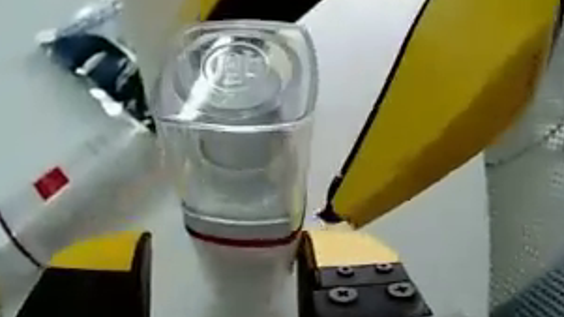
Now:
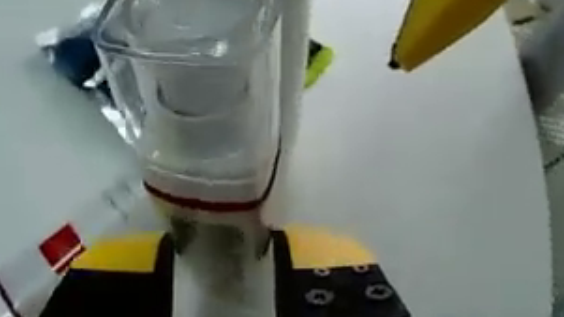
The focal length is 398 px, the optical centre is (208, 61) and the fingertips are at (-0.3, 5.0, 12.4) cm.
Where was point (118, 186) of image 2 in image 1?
[99, 140]
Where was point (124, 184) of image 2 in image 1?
[104, 139]
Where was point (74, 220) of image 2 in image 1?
[62, 163]
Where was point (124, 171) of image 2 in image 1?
[105, 132]
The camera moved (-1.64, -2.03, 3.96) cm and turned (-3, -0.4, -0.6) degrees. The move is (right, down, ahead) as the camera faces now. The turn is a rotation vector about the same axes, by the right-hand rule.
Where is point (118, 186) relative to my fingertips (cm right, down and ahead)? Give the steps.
In image 1: (99, 140)
Lens distortion: small
With the camera's turn undone = (99, 140) rotated by (3, 0.4, 0.6) degrees = (102, 117)
Shift in y = 117 − 186 = -69 px
Pixels from centre = 117 − 61 = 56 px
Depth = (focal length × move down − pixels from centre × move ahead) / shift = (398 × (-2.03) − 56 × 3.96) / (-69) = (-807.94 − 221.76) / (-69) = -1029.7 / (-69) = 14.9 cm
Right of the camera ≈ -3.6 cm
Down from the camera ≈ 4.9 cm
Offset = (right, down, depth) − fingertips = (-3.6, 4.9, 14.9) − (-0.3, 5.0, 12.4) = (-3.3, -0.1, 2.5) cm
Between the fingers? no
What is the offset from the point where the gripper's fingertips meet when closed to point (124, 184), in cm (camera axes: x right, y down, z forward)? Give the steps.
In image 1: (104, 139)
Lens distortion: small
With the camera's turn undone = (104, 139) rotated by (3, 0.4, 0.6) degrees = (107, 116)
Shift in y = 116 − 184 = -68 px
Pixels from centre = 116 − 61 = 55 px
Depth = (focal length × move down − pixels from centre × move ahead) / shift = (398 × (-2.03) − 55 × 3.96) / (-68) = (-807.94 − 217.8) / (-68) = -1025.74 / (-68) = 15.1 cm
Right of the camera ≈ -3.4 cm
Down from the camera ≈ 4.9 cm
Offset = (right, down, depth) − fingertips = (-3.4, 4.9, 15.1) − (-0.3, 5.0, 12.4) = (-3.1, -0.1, 2.7) cm
Between the fingers? no
